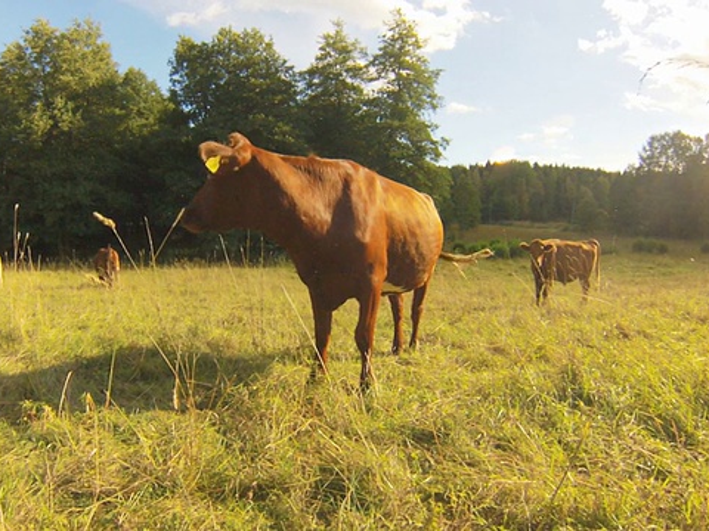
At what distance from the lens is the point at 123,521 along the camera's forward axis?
1904 millimetres

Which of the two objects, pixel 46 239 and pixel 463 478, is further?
pixel 46 239

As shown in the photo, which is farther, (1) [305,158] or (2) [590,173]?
(2) [590,173]

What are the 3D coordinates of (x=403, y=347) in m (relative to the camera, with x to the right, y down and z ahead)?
(0.57, 0.98, 5.45)

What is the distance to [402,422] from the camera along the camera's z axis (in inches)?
115

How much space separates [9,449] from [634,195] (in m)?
53.9

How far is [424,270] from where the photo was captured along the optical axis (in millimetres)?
5072

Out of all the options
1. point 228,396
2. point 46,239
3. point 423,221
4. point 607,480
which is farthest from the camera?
point 46,239

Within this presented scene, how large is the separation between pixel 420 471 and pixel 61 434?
7.16ft

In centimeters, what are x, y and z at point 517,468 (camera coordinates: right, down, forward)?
(83, 105, 241)

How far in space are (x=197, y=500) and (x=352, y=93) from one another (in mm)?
28219

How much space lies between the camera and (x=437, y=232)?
5.48 m

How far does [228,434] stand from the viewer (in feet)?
8.92

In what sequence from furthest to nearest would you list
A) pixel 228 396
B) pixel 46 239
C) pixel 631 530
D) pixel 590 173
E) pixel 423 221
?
pixel 590 173 → pixel 46 239 → pixel 423 221 → pixel 228 396 → pixel 631 530

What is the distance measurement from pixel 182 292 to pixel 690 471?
8888 mm

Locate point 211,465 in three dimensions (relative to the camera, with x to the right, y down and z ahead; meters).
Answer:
(-0.77, 1.08, 2.36)

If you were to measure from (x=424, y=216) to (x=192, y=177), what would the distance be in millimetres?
22104

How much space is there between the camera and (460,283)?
1389cm

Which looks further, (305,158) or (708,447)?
(305,158)

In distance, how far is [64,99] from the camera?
24333 mm

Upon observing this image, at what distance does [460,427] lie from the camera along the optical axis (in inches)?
111

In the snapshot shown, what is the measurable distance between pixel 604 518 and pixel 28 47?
1311 inches

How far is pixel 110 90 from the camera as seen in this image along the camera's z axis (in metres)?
26.4
